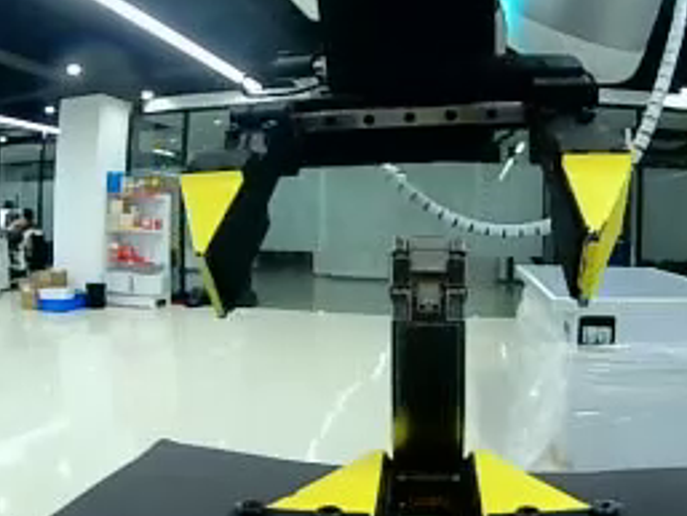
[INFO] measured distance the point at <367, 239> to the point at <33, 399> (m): 3.69
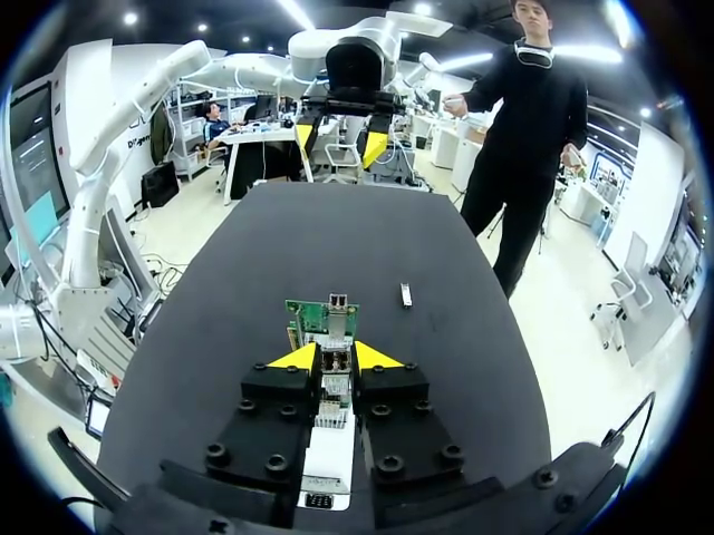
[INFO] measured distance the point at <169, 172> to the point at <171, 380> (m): 3.40
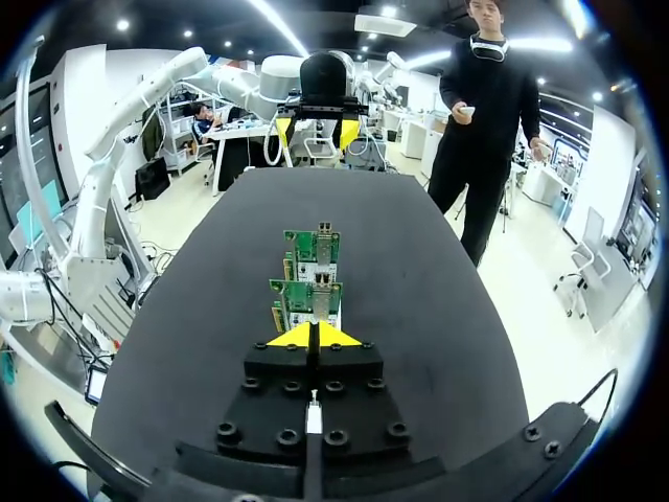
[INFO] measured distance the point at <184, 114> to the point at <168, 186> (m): 1.56
